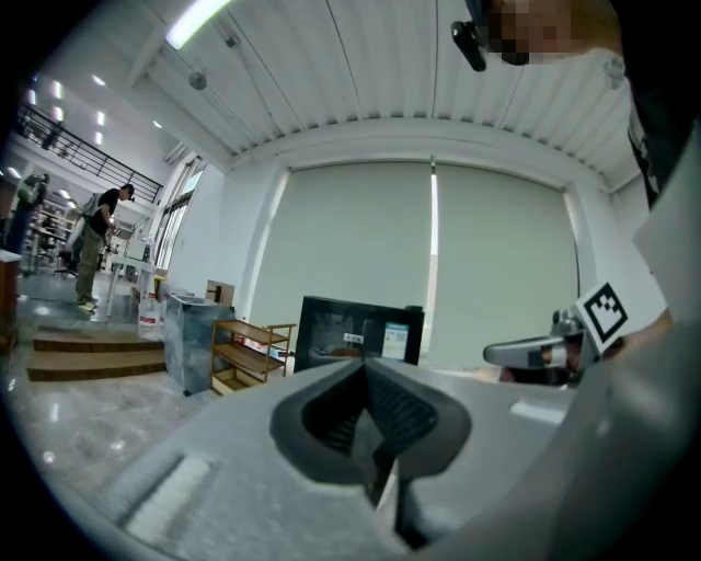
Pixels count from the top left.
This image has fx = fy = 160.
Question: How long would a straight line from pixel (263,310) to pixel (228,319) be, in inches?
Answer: 15.5 inches

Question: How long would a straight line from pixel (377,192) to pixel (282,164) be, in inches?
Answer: 57.1 inches

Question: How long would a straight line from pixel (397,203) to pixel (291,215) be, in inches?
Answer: 49.7 inches

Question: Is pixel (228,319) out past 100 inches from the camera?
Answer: No

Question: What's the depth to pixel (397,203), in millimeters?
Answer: 1672 millimeters

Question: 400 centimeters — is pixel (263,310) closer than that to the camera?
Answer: Yes

